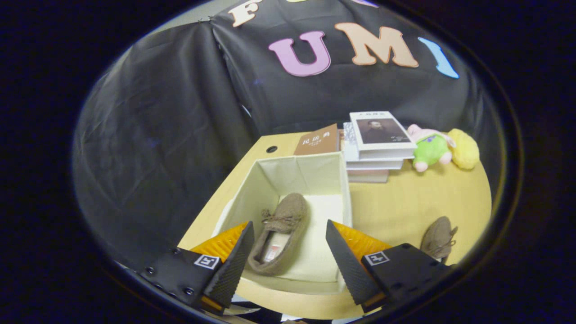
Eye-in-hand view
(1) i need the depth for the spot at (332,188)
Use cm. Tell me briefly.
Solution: Its depth is about 35.3 cm.
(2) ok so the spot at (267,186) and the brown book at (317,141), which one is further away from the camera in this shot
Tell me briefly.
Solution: The more distant is the brown book at (317,141).
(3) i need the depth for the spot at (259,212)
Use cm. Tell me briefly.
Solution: Depth: 32.9 cm.
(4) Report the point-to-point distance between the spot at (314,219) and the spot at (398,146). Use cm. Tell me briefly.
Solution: It comes to 30.6 cm.
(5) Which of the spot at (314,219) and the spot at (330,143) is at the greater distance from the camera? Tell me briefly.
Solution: That's the spot at (330,143).
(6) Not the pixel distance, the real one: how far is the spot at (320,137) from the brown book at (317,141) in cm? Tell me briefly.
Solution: Roughly 2.8 cm in a straight line.
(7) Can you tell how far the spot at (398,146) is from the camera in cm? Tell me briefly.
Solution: That's 30.5 cm.
